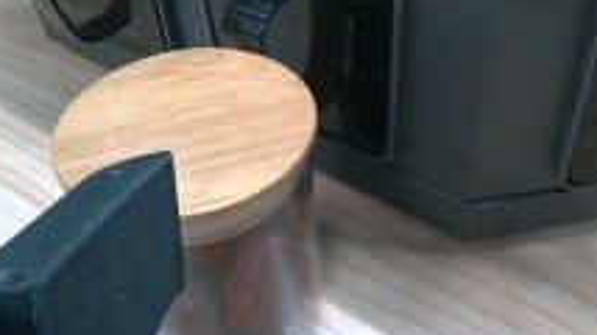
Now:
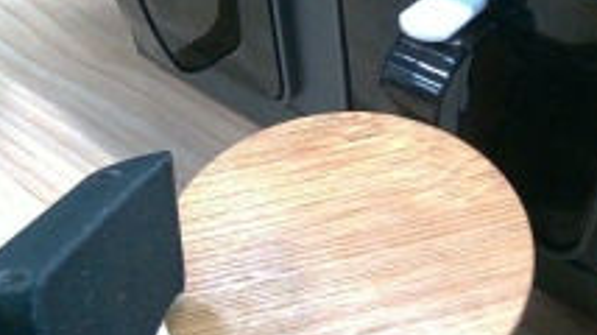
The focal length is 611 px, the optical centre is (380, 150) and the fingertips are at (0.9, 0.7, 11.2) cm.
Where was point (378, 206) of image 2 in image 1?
[214, 103]
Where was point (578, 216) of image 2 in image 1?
[382, 130]
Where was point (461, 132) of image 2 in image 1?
[281, 60]
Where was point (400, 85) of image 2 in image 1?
[236, 27]
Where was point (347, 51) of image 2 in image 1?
[211, 15]
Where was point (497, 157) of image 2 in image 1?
[314, 82]
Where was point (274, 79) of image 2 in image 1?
[160, 45]
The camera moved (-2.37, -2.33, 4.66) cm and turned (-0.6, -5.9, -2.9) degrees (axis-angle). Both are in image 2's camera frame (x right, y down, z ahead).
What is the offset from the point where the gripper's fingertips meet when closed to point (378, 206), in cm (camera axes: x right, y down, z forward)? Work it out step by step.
In image 1: (214, 103)
Lens distortion: small
With the camera's turn undone = (214, 103) rotated by (0.6, 5.9, 2.9) degrees = (282, 91)
Shift in y = 91 − 206 = -115 px
Pixels from centre = 91 − 150 = -59 px
Depth = (focal length × move down − pixels from centre × move ahead) ÷ shift = (611 × (-2.33) − (-59) × 4.66) ÷ (-115) = (-1423.63 − (-274.94)) ÷ (-115) = -1148.69 ÷ (-115) = 10.0 cm
Right of the camera = (x − centre x) × depth ÷ focal length = (378 − 380) × 10.0 ÷ 611 = 0.0 cm
Down from the camera = (y − centre y) × depth ÷ focal length = (206 − 150) × 10.0 ÷ 611 = 0.9 cm
From the fingertips = (right, down, depth) − fingertips = (0.0, 0.9, 10.0) − (0.9, 0.7, 11.2) = (-0.9, 0.2, -1.2) cm
Between the fingers? yes
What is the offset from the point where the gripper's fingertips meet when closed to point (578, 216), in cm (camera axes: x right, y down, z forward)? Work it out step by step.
In image 1: (382, 130)
Lens distortion: small
With the camera's turn undone = (382, 130) rotated by (0.6, 5.9, 2.9) degrees = (446, 125)
Shift in x = 446 − 578 = -132 px
Pixels from centre = 446 − 380 = 66 px
Depth = (focal length × move right − pixels from centre × move ahead) ÷ shift = (611 × (-2.37) − 66 × 4.66) ÷ (-132) = (-1448.07 − 307.56) ÷ (-132) = -1755.63 ÷ (-132) = 13.3 cm
Right of the camera = (x − centre x) × depth ÷ focal length = (578 − 380) × 13.3 ÷ 611 = 4.3 cm
Down from the camera = (y − centre y) × depth ÷ focal length = (216 − 150) × 13.3 ÷ 611 = 1.4 cm
From the fingertips = (right, down, depth) − fingertips = (4.3, 1.4, 13.3) − (0.9, 0.7, 11.2) = (3.4, 0.7, 2.1) cm
Between the fingers? no
